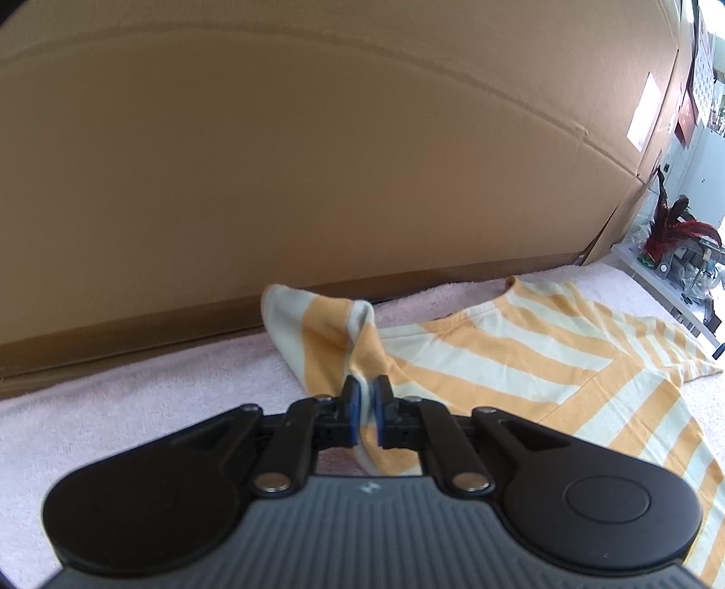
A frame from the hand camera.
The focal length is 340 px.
[request] From this vantage point, how far off is the spot at pixel (346, 411)?
[reply] 10.4 centimetres.
[request] So how far away from us is the spot at pixel (223, 102) in this picture?
[reply] 10.6 centimetres.
[request] How far are the spot at pixel (223, 102) and the spot at pixel (565, 374) from each other?
[reply] 26.5 centimetres.
[request] how far away is the spot at pixel (565, 374) from the camera in this shot
[reply] 21.8 centimetres.
[request] Can you tell how far the spot at pixel (395, 241) is from the camera?
[reply] 21.5 centimetres.
[request] Report the depth value at the spot at pixel (491, 190).
[reply] 22.4 centimetres.
[request] Which sits further from the lens, the spot at pixel (553, 257) or the spot at pixel (493, 160)?
[reply] The spot at pixel (553, 257).
